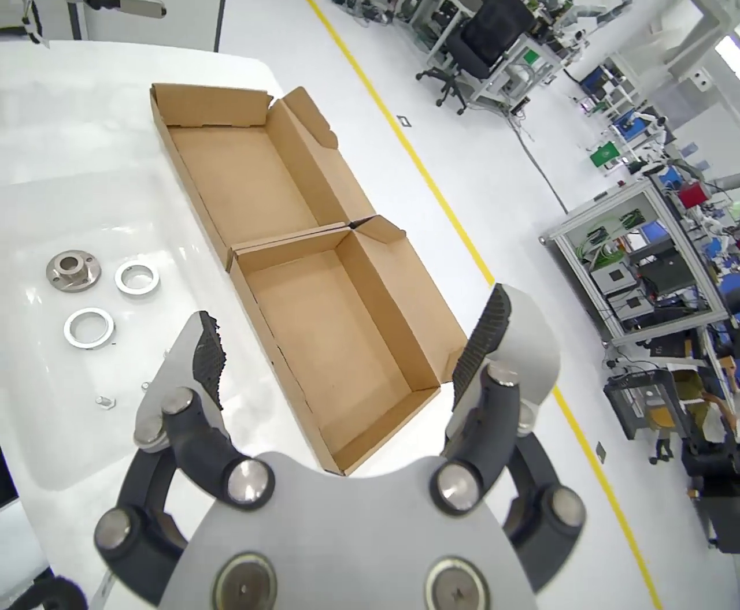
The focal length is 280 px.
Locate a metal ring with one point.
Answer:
(90, 327)

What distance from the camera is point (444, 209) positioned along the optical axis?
2052 mm

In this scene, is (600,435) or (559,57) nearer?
(600,435)

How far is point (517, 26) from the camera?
235.7cm

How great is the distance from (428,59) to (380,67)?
0.86 metres

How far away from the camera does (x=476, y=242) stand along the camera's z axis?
208.2cm

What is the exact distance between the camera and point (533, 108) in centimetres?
412.0

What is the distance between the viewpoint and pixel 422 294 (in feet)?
2.15

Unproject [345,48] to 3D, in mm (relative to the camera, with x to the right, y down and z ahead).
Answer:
(-52, -2177, 2345)

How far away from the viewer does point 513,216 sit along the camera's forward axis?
8.324ft

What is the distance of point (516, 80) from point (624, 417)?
12.776 ft

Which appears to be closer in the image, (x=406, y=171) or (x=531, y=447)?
(x=531, y=447)

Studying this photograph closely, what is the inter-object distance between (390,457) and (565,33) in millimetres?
4976

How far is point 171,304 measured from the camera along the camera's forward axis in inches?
14.91

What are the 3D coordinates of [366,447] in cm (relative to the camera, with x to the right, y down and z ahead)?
(1.8, 20.6, 36.9)

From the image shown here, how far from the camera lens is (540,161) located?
344.1 cm

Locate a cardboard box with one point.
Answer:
[328,312]

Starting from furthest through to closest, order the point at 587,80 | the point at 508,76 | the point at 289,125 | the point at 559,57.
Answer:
the point at 587,80, the point at 559,57, the point at 508,76, the point at 289,125

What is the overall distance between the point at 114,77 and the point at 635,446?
3738mm
